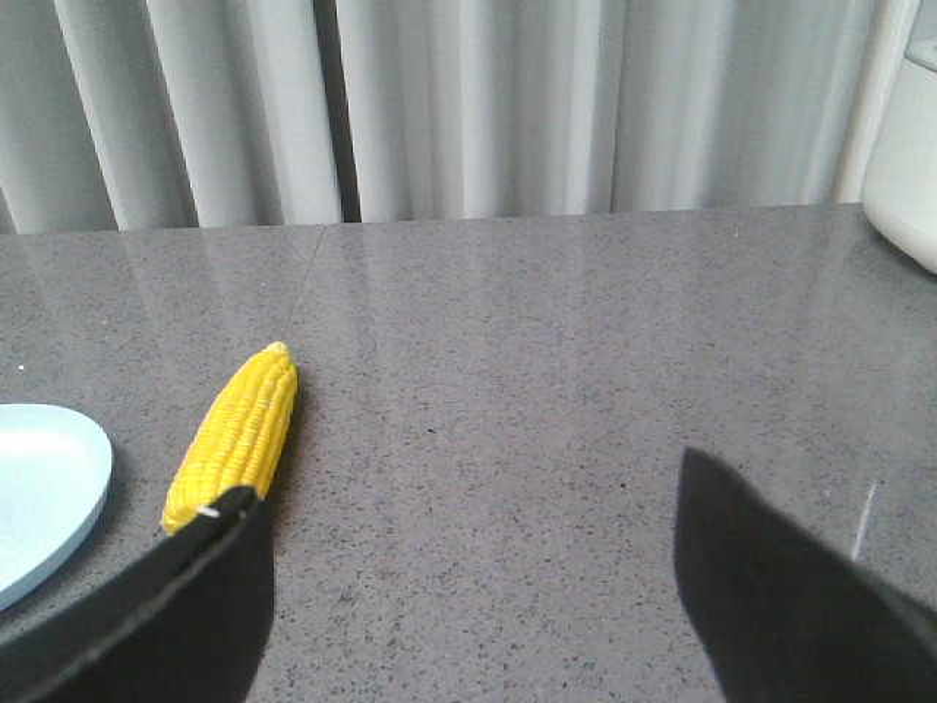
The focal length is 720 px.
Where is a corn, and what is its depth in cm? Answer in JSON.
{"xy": [236, 447], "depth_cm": 39.0}
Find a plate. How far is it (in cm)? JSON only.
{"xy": [56, 457], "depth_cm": 45.0}
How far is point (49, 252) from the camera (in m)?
0.729
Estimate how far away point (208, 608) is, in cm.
9.1
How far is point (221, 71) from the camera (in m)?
0.716
